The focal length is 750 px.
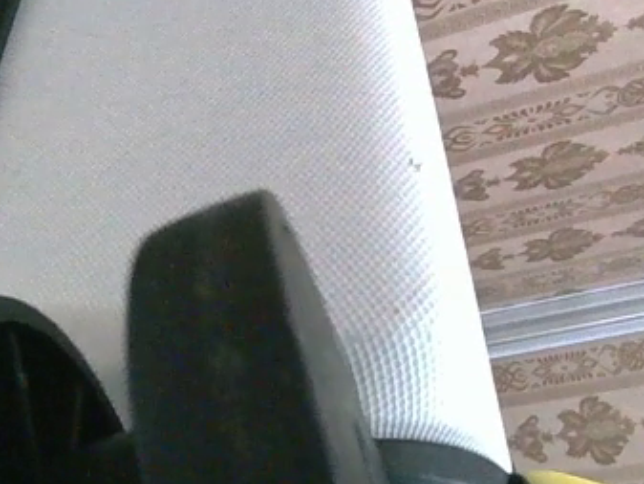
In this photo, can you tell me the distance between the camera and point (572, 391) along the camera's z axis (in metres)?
0.790

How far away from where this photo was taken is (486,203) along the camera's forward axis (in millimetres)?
607

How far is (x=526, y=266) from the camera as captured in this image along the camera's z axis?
0.725 m

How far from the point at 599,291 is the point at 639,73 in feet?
1.187

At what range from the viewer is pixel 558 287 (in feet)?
2.570

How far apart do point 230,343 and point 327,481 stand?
0.013 metres

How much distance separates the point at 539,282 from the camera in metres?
0.762

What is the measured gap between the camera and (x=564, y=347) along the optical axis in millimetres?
812

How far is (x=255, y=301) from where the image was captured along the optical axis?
0.198 ft

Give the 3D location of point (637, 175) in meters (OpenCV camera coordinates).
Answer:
(0.242, -0.052, 0.595)

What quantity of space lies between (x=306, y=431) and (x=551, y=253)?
68.3 cm

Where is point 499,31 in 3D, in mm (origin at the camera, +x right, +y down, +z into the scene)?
(100, -119, 431)

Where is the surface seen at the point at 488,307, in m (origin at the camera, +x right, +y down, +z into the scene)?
(0.174, 0.069, 0.805)

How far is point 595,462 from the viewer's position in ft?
2.477

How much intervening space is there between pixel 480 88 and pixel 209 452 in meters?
0.449

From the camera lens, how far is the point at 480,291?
0.771 m

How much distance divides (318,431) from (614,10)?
1.415 ft

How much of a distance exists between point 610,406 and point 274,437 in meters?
0.792
